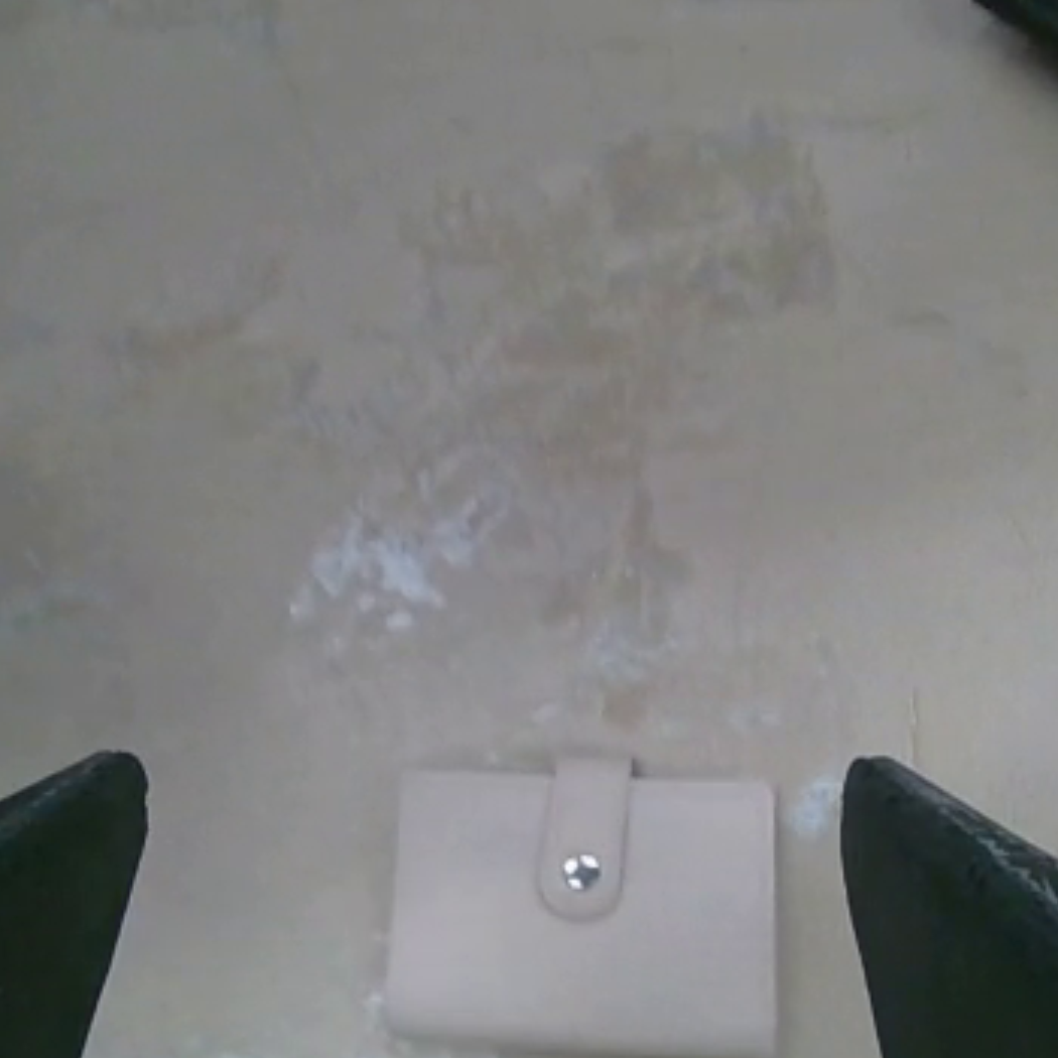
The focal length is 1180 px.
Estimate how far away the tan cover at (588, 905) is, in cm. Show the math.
True span ≈ 10.4 cm
Opposite edges: (397, 893), (774, 917)
Span in pixels = √((774 - 397)² + (917 - 893)²) = 378 px
Distance = focal length × true span / span in pixels = 1180 × 10.4 / 378 = 32.5 cm
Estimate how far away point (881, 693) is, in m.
0.351
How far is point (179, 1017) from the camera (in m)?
0.339
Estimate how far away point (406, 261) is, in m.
0.410
